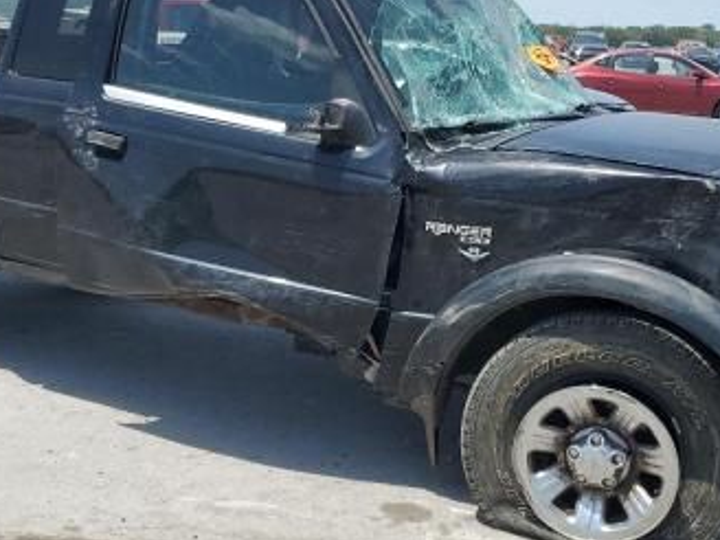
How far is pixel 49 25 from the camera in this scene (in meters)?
5.02

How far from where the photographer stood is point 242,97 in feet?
14.8

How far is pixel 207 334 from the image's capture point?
21.4 ft

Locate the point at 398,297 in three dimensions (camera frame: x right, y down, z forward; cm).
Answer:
(13, 9, 422)

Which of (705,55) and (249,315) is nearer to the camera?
(249,315)

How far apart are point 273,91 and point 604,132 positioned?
3.87ft

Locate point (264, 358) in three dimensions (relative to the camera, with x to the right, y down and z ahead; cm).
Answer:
(-47, 44, 613)

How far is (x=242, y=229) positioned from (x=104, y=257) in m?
0.67

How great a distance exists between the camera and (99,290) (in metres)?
4.87

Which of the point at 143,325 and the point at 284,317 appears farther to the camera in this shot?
the point at 143,325

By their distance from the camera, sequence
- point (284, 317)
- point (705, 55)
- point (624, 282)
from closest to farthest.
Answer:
1. point (624, 282)
2. point (284, 317)
3. point (705, 55)

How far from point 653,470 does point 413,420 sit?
162 centimetres

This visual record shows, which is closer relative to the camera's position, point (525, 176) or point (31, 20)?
point (525, 176)

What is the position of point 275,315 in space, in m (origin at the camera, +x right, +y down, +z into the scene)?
(-0.30, 0.16, 4.43)

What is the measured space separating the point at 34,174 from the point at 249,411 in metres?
1.35

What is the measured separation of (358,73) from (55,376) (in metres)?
2.40

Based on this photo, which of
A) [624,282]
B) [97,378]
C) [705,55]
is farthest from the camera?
[705,55]

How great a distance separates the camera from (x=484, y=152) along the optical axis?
4.09 metres

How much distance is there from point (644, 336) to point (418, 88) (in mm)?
1213

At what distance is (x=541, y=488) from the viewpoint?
4.03m

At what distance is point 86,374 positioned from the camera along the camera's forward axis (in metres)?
5.85

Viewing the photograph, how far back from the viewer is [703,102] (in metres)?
25.3

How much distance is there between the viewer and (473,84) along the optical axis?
4.62 meters
